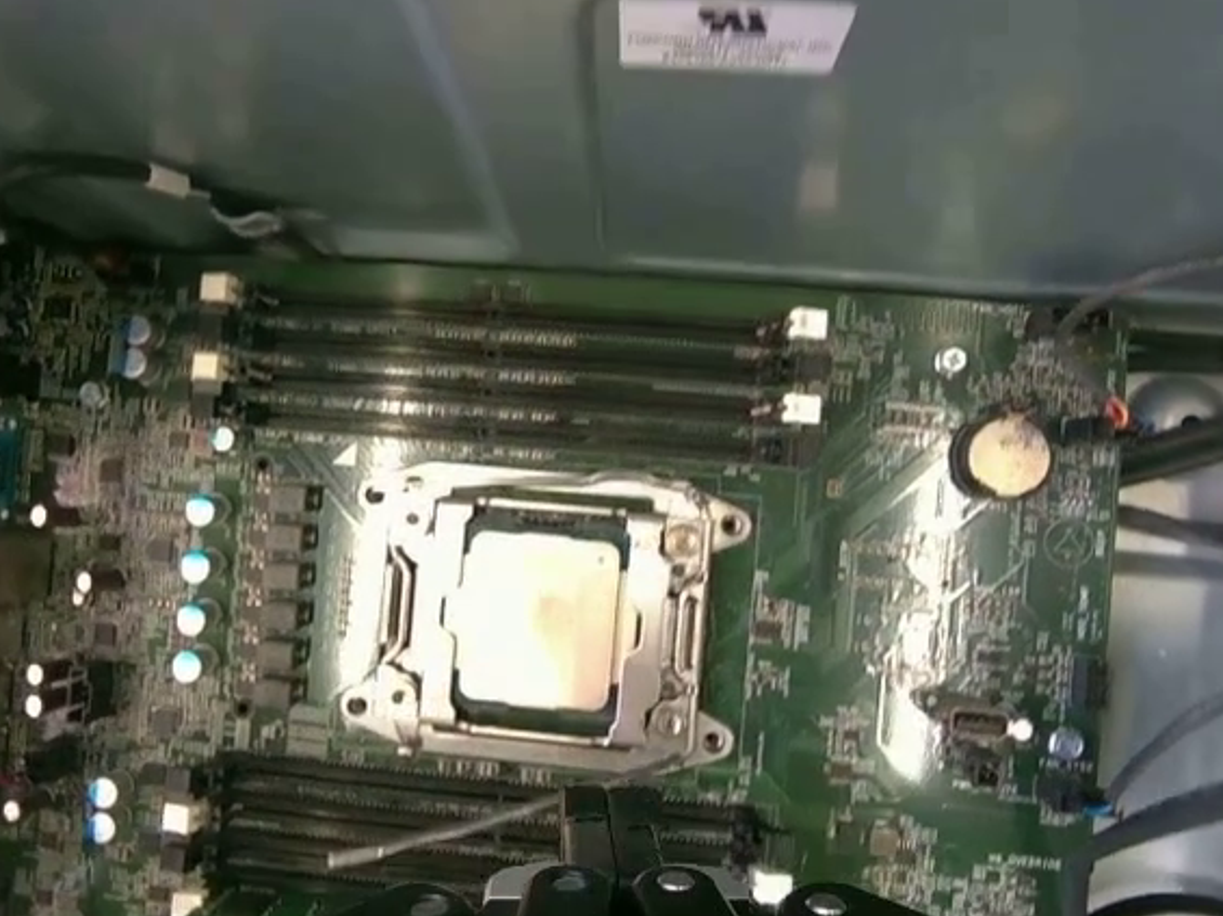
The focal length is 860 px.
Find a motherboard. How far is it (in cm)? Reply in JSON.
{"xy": [425, 548], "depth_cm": 22.6}
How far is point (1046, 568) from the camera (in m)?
0.218
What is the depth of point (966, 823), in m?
0.219
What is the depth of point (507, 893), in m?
0.115
